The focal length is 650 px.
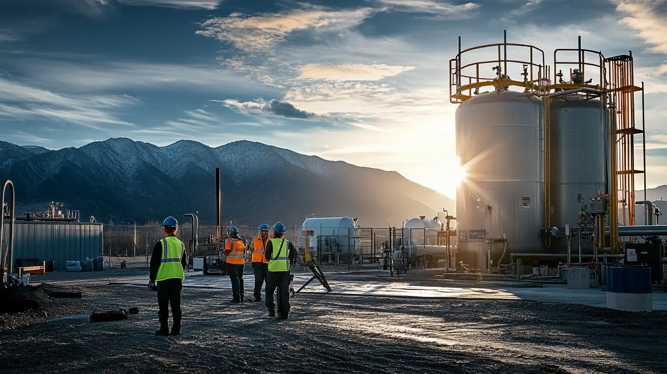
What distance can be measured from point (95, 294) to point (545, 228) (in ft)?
55.3

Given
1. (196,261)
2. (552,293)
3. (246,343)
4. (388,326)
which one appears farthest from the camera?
(196,261)

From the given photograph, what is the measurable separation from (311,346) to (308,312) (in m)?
4.72

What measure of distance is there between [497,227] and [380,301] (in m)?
10.7

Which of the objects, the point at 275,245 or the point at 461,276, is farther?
the point at 461,276

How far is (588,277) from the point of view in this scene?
818 inches

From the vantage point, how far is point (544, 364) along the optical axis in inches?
335

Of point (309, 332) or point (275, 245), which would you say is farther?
point (275, 245)

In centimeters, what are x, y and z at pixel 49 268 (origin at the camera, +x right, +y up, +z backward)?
(-1660, -476, -3800)

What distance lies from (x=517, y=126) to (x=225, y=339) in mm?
18948

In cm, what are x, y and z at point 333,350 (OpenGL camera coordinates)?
(0, -238, -948)

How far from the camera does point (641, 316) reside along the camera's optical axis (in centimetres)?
1323

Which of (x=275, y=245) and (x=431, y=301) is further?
(x=431, y=301)

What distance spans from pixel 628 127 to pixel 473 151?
21.9ft

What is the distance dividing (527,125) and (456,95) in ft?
11.6

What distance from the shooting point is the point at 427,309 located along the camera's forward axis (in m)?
15.1

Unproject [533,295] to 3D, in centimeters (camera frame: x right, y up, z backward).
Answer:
(562, -307, -1831)

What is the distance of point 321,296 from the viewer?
1853cm

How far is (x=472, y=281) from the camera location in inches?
966

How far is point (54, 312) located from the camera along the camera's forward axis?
14.6 meters

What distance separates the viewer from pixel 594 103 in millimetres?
27031

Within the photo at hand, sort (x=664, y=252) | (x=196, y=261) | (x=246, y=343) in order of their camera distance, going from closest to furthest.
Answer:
(x=246, y=343) → (x=664, y=252) → (x=196, y=261)

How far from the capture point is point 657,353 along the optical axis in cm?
934
